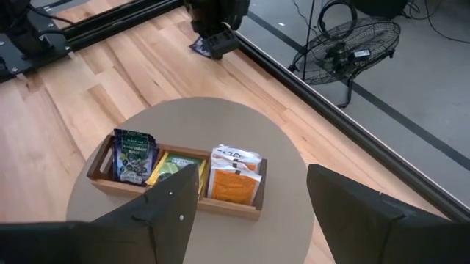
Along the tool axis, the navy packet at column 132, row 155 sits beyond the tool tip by 22.5cm.
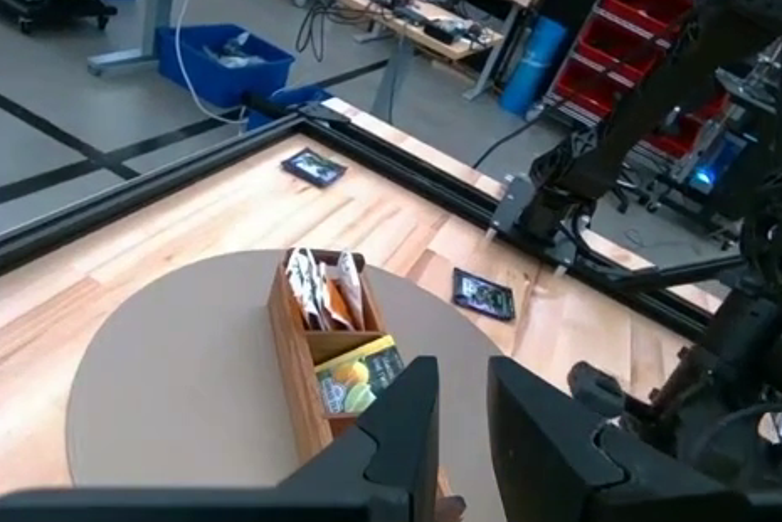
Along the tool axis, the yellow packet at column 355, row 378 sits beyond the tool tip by 26.5cm.
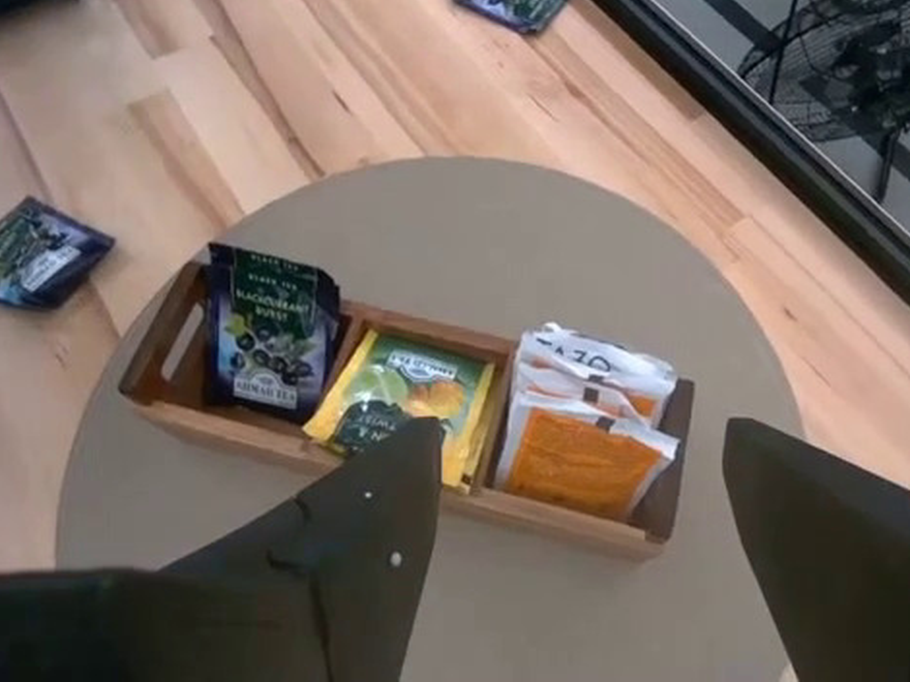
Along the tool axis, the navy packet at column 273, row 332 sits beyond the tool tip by 18.4cm.
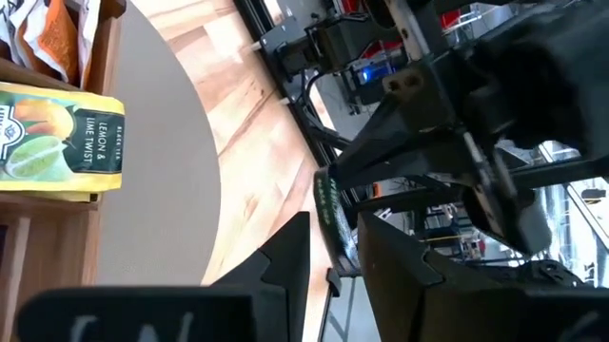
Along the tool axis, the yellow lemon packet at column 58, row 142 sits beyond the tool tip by 7.6cm.
